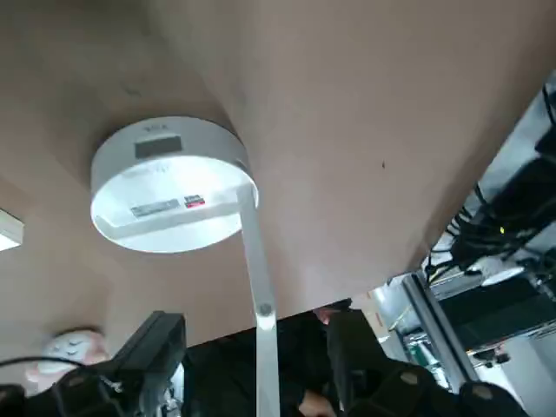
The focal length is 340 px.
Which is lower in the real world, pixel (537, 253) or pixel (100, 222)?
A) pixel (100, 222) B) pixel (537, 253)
A)
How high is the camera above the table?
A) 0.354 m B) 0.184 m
B)
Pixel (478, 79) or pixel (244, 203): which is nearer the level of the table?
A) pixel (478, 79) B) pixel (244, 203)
A)
